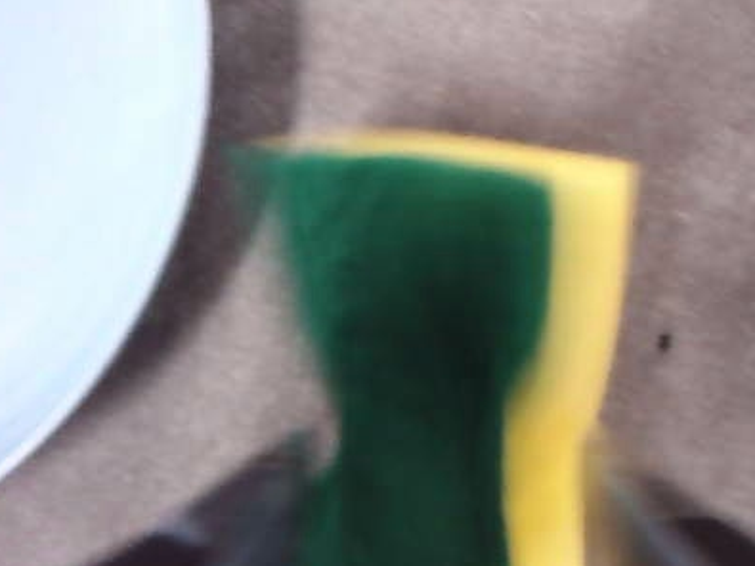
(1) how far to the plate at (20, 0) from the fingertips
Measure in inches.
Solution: 5.4 inches.
